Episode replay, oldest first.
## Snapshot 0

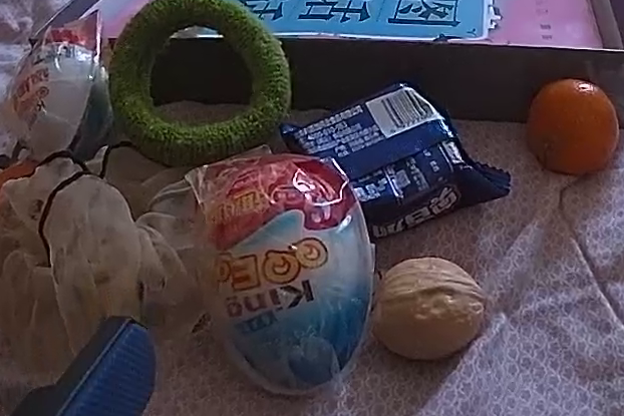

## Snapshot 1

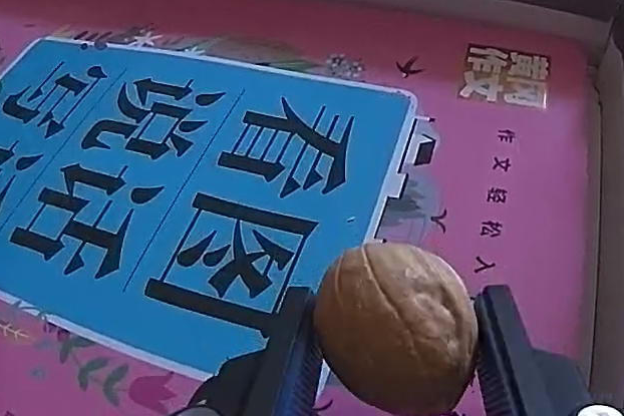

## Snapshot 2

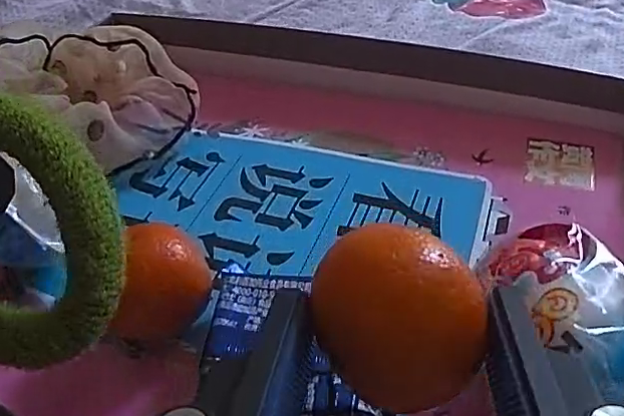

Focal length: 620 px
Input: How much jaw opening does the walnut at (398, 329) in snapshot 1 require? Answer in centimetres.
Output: Around 2.8 cm.
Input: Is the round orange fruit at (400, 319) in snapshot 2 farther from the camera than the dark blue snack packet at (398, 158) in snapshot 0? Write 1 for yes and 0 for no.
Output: 0
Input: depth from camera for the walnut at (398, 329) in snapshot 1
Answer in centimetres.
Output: Around 10.0 cm.
